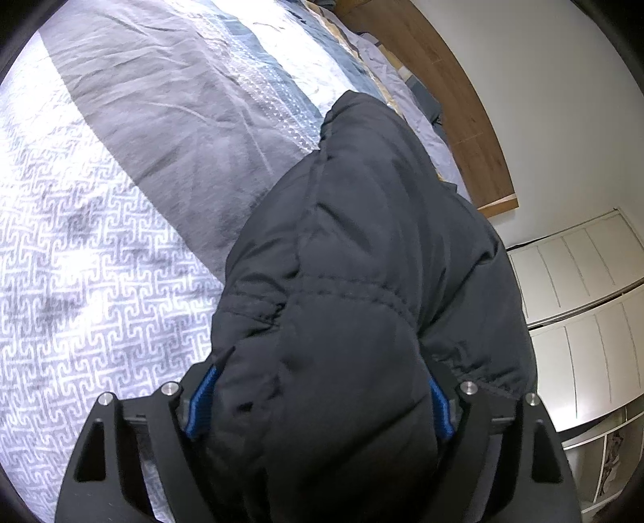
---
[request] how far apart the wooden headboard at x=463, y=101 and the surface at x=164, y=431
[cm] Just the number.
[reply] 184.0
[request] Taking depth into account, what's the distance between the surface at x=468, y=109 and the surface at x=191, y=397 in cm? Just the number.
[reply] 184.3
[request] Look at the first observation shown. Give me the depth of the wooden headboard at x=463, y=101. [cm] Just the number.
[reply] 109.9
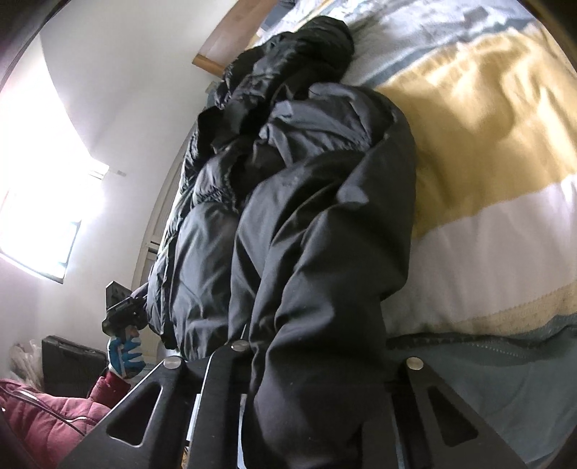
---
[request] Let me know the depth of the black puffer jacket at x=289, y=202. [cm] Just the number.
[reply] 11.2
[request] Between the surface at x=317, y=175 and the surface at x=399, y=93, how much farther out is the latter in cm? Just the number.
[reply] 2.9
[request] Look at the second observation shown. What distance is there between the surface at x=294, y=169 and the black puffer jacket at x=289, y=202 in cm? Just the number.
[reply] 2.3
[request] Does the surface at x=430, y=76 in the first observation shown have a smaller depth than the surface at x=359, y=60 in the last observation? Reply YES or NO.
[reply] NO
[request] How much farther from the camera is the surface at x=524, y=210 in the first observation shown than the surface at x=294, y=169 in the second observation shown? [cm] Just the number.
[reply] 137.6
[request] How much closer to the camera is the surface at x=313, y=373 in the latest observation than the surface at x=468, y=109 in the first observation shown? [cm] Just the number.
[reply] 106.6
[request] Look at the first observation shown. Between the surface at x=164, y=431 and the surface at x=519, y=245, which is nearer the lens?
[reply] surface at x=164, y=431
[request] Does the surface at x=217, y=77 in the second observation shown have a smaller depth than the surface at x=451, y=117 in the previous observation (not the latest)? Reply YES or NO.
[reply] NO
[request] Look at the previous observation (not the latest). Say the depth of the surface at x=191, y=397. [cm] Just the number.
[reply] 6.7
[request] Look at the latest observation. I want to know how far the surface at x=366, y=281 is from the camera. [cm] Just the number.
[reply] 7.9
